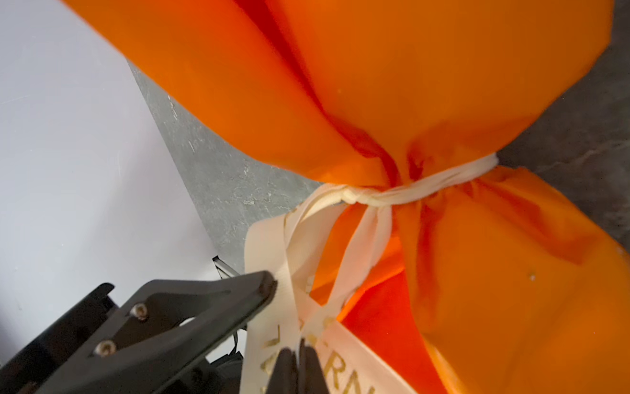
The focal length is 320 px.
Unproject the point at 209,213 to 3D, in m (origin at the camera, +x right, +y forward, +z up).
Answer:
(-0.182, 0.546, -0.025)

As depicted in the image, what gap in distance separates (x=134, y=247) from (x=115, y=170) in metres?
0.14

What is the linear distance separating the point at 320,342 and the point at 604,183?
103 millimetres

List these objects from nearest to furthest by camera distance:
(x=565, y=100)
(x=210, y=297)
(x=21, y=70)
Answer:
(x=565, y=100)
(x=210, y=297)
(x=21, y=70)

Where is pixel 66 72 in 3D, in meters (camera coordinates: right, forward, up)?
(-0.429, 0.521, 0.202)

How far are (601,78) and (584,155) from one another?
0.075ft

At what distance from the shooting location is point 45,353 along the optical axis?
0.13 meters

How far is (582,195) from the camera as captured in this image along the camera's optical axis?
11.4 centimetres

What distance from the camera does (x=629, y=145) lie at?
9.9 cm

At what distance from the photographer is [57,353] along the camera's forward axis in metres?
0.13

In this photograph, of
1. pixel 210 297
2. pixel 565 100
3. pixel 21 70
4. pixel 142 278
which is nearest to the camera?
pixel 565 100

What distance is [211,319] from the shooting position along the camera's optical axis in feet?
0.36

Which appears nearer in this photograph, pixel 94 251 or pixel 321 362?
pixel 321 362

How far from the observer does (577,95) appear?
0.10m

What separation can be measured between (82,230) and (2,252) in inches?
4.46

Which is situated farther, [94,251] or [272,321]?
[94,251]

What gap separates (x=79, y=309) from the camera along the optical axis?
14.5cm

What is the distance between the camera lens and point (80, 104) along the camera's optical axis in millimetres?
538

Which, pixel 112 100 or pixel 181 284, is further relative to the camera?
pixel 112 100

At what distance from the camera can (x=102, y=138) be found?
561mm

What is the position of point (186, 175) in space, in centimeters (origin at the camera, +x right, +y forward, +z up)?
(-22.9, 55.7, 3.6)

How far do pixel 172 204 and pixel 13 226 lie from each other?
0.25 m

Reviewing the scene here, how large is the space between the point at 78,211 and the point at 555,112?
0.67 m
